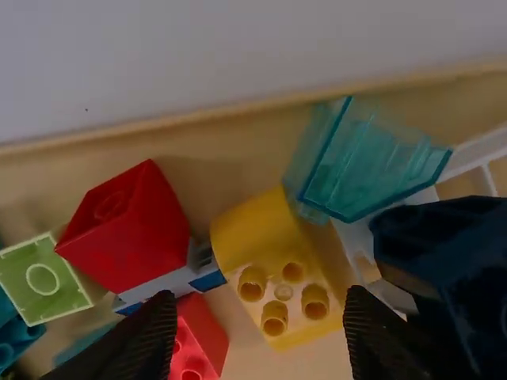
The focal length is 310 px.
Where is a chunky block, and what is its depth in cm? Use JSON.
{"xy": [130, 233], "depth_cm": 10.0}
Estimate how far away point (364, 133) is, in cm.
9.4
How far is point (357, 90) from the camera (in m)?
0.107
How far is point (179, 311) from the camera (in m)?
0.119
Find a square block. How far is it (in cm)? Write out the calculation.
Pixel: (43, 278)
Edges: (19, 244), (59, 316)
Span in pixels = √((59 - 19)² + (316 - 244)²) = 82 px
True span ≈ 3.2 cm
Depth = focal length · true span / span in pixels = 310 · 3.2 / 82 = 12.1 cm
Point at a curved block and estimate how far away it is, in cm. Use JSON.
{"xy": [253, 229], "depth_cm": 10.9}
